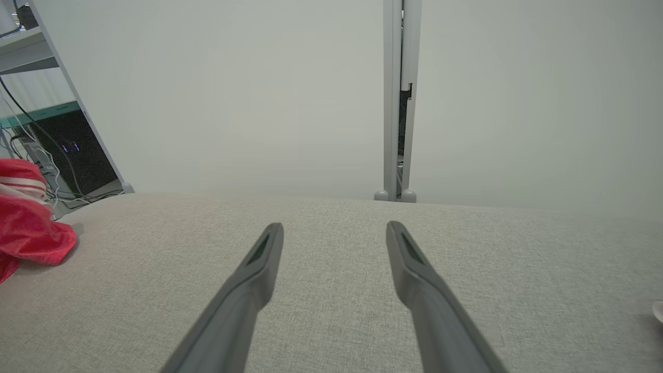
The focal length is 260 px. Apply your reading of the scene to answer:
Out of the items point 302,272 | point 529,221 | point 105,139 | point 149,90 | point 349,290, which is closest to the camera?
point 349,290

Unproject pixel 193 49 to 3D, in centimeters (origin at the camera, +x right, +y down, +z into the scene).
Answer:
(-34.0, -39.4, 62.9)

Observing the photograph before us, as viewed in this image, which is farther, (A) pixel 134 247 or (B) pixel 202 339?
(A) pixel 134 247

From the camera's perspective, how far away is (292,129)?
2.208ft

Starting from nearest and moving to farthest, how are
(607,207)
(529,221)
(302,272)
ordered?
(302,272) < (529,221) < (607,207)

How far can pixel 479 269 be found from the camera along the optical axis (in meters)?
0.258

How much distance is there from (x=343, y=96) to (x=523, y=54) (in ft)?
1.187

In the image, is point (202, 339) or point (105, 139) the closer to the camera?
point (202, 339)

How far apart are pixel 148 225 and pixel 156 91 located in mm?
524

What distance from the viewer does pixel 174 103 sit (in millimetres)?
726

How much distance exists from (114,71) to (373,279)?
938 millimetres

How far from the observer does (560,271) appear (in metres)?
0.248

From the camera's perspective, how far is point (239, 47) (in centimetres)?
59.9

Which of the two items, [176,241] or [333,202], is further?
[333,202]

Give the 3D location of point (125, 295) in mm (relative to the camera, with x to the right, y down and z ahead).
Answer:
(-220, 94, 269)

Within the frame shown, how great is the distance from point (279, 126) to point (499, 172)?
554 millimetres

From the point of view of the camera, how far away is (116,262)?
0.322m

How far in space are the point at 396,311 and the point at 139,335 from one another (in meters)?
0.231

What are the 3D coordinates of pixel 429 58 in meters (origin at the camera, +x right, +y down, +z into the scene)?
(0.204, -0.305, 0.519)

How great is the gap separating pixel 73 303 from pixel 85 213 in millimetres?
310

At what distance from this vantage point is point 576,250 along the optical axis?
0.275 m

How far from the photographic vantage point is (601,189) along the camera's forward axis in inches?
21.55

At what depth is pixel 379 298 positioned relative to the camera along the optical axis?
236mm
